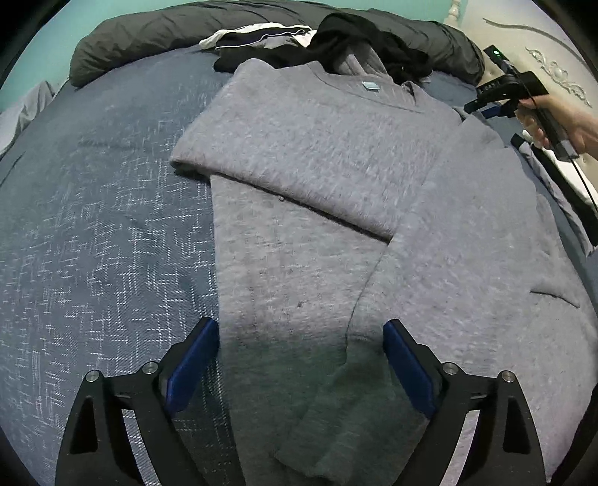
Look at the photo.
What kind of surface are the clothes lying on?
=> They are lying on a bed with a dark blue-grey cover that has a pattern of pale, thin lines.
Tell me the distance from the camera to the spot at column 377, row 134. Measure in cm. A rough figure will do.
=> 18cm
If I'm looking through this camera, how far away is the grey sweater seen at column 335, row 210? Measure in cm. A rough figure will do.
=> 13cm
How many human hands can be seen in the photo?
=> One human hand is visible, at the right side.
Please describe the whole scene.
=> A grey long-sleeved top lies partly folded on a bed with a dark blue-grey cover, with more clothes and a rolled-up dark grey quilt or similar bedding behind it. Two black gripper fingers with blue pads reach in from the bottom of the view. On the right, a person's hand holds a black device with a cable.
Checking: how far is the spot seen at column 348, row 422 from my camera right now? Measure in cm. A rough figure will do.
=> 8cm
